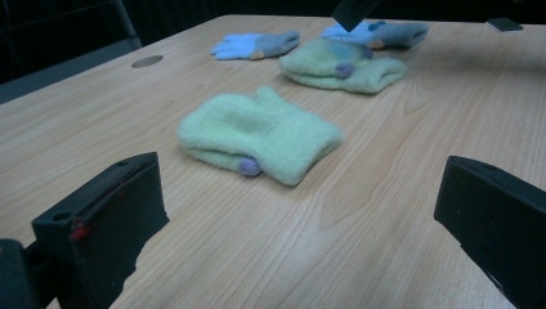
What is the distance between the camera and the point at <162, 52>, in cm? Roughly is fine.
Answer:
46 cm.
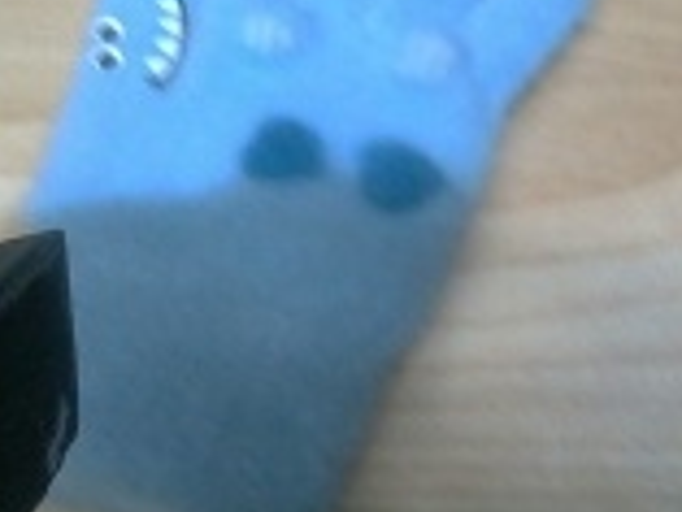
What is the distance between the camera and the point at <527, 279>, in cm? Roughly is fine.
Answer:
15 cm.
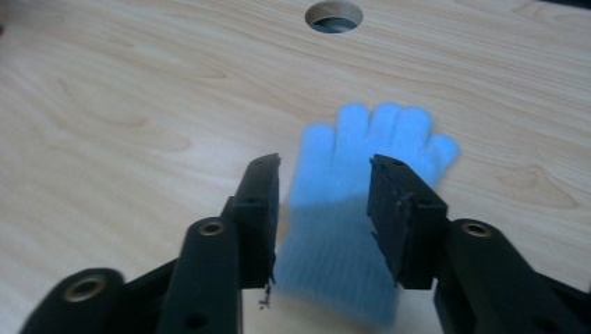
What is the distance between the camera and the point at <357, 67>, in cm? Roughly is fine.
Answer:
22 cm.
